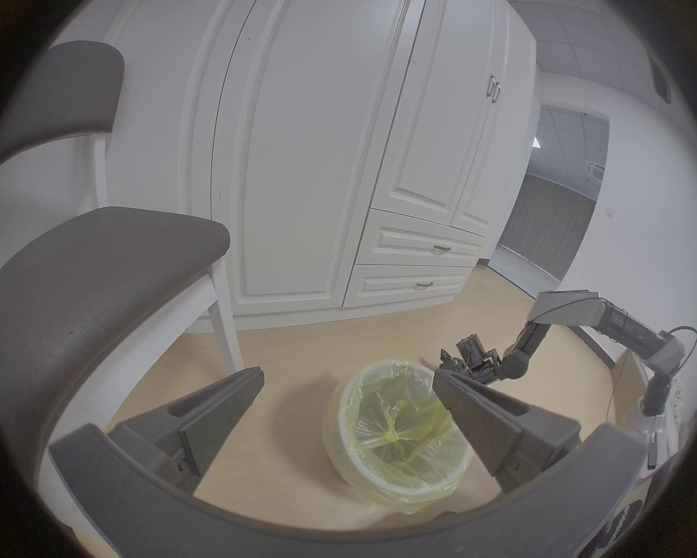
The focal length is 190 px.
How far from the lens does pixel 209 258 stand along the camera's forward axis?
0.513ft

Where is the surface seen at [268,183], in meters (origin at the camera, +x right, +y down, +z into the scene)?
(-0.178, -0.216, 0.373)

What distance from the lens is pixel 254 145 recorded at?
314 millimetres

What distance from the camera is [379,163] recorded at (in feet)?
1.460

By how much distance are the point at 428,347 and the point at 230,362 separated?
2.308ft

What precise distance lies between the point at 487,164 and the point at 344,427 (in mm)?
965

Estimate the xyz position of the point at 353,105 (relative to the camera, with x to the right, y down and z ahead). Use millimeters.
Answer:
(11, -401, 337)

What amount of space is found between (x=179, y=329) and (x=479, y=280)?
6.745 feet

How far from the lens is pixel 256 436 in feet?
1.076

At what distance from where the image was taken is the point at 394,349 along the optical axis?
67.6 centimetres

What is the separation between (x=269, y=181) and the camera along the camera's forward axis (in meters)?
0.371

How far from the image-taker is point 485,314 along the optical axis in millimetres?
1066

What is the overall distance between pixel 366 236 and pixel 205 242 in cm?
45.8

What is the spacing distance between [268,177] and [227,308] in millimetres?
295

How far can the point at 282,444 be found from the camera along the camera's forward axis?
1.081 ft

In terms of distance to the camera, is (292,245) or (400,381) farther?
(292,245)

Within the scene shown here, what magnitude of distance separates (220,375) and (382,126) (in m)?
0.789

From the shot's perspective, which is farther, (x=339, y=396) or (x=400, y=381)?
(x=400, y=381)

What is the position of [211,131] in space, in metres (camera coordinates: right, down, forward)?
(-0.273, -0.296, 0.260)

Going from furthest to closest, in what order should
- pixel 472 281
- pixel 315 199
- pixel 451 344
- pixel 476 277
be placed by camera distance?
pixel 476 277, pixel 472 281, pixel 451 344, pixel 315 199

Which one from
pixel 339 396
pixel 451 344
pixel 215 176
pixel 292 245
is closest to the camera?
pixel 339 396

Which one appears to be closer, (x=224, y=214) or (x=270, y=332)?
(x=224, y=214)

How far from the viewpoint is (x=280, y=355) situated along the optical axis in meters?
0.546
